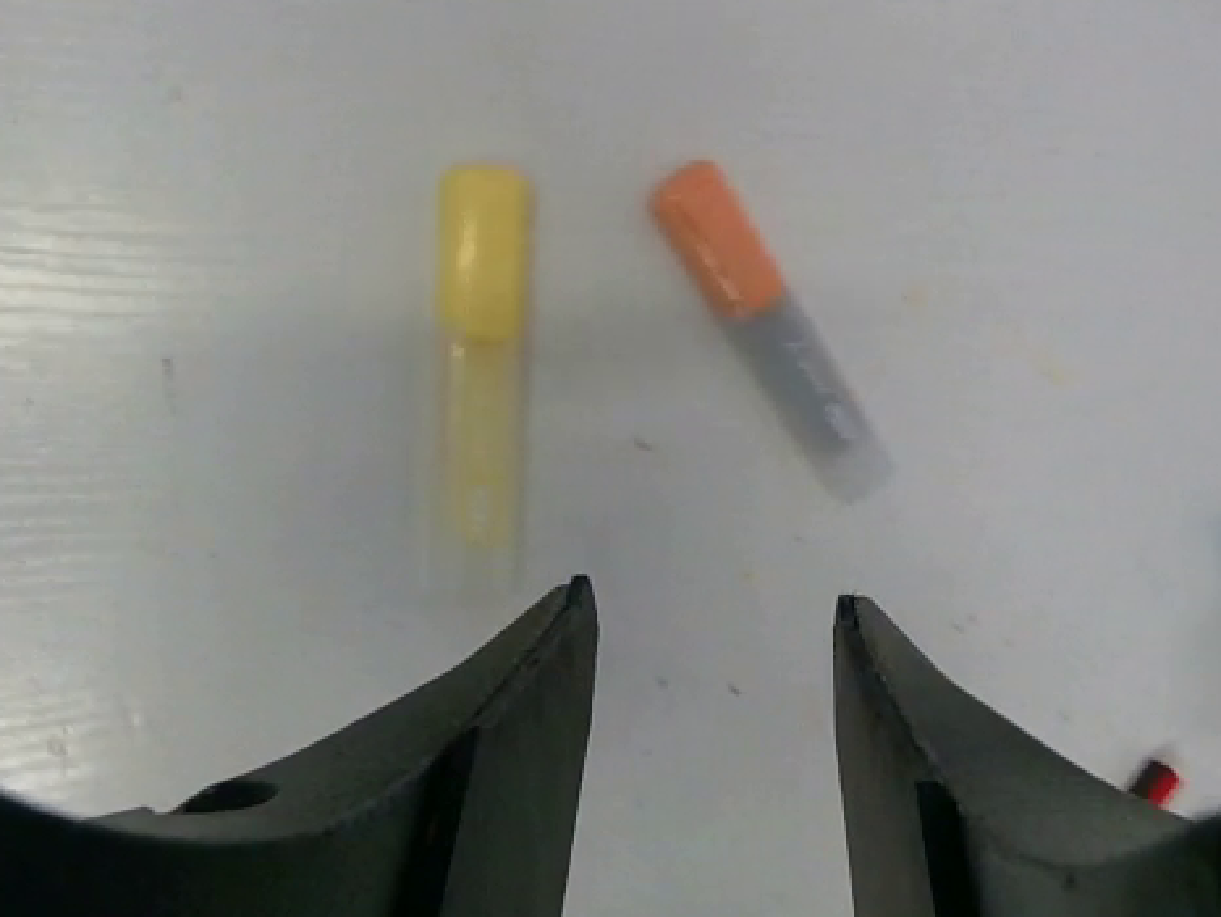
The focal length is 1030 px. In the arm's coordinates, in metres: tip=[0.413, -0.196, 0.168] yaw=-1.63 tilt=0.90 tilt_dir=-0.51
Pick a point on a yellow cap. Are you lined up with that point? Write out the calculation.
Yellow cap: at (483, 197)
Where the gripper would land if lowered vertically: (470, 501)
Gap right in the image ≈ 0.001 m
Gap up in the image ≈ 0.081 m
Image right, in the arm's axes = (cos(yaw), sin(yaw)) = (cos(-1.63), sin(-1.63)) = (-0.059, -0.998)
Image up, in the arm's axes = (-sin(yaw), cos(yaw)) = (0.998, -0.059)
Move = gap right × image right + gap up × image up = 0.001 × (-0.059, -0.998) + 0.081 × (0.998, -0.059) = (0.081, -0.006) m
Goal = tip + move = (0.413, -0.196) + (0.081, -0.006) = (0.494, -0.202) m
Length of the move = √(0.081² + (-0.006)²) = 0.081 m
Lined up (within 0.02 m)? 0.081 ≥ 0.02, so no
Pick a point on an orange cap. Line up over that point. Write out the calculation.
Orange cap: at (698, 210)
Where the gripper would land if lowered vertically: (470, 501)
Gap right in the image ≈ 0.062 m
Gap up in the image ≈ 0.083 m
Image right, in the arm's axes = (cos(yaw), sin(yaw)) = (cos(-1.63), sin(-1.63)) = (-0.059, -0.998)
Image up, in the arm's axes = (-sin(yaw), cos(yaw)) = (0.998, -0.059)
Move = gap right × image right + gap up × image up = 0.062 × (-0.059, -0.998) + 0.083 × (0.998, -0.059) = (0.079, -0.067) m
Goal = tip + move = (0.413, -0.196) + (0.079, -0.067) = (0.492, -0.263) m
Length of the move = √(0.079² + (-0.067)²) = 0.104 m
Lined up before moving (within 0.02 m)? 0.104 ≥ 0.02, so no
